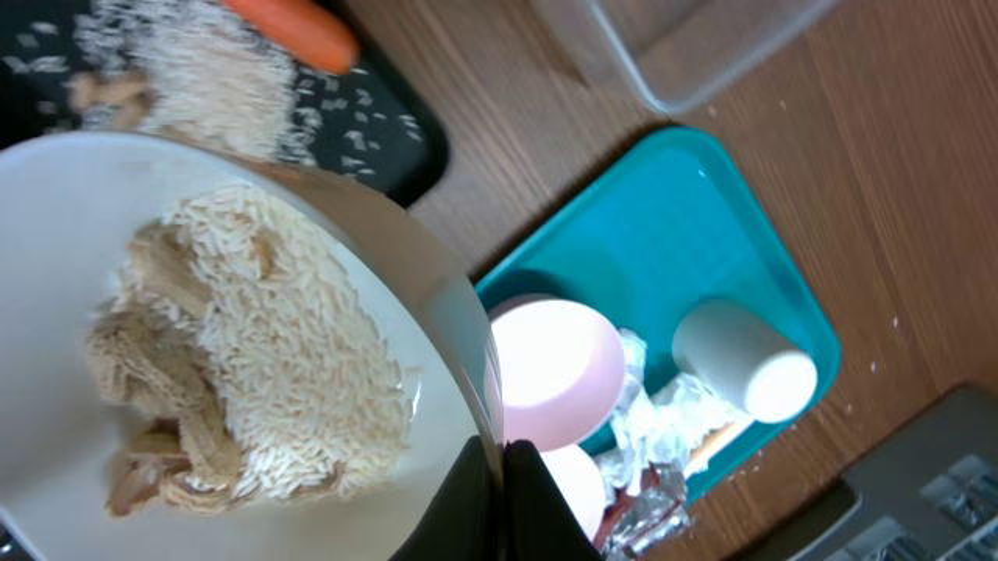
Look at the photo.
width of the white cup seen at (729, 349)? 63 millimetres.
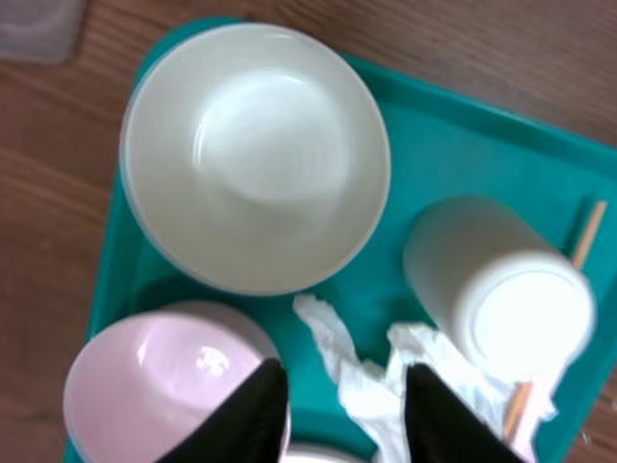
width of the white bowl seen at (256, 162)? 120 millimetres.
